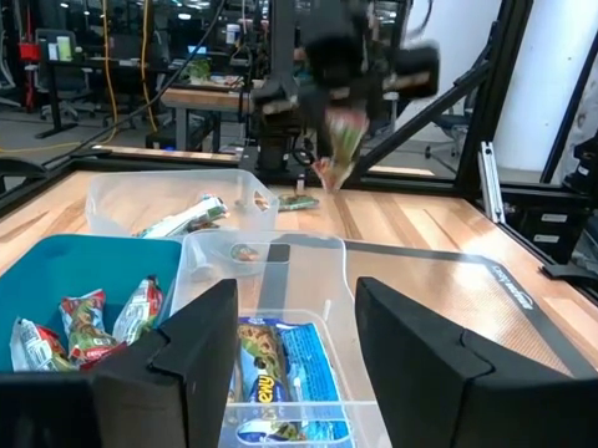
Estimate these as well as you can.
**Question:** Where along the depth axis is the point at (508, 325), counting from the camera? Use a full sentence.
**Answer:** Measured from the camera, the point at (508, 325) is 16.5 in away.

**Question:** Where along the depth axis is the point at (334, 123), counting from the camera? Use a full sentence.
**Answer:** Measured from the camera, the point at (334, 123) is 15.9 in away.

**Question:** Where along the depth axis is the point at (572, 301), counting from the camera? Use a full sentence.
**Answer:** Measured from the camera, the point at (572, 301) is 18.7 in away.

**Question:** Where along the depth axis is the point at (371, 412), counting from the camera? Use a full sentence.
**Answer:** Measured from the camera, the point at (371, 412) is 11.4 in away.

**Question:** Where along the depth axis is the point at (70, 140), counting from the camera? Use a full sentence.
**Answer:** Measured from the camera, the point at (70, 140) is 133.3 in away.

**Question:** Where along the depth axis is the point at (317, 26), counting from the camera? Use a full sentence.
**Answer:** Measured from the camera, the point at (317, 26) is 14.6 in away.

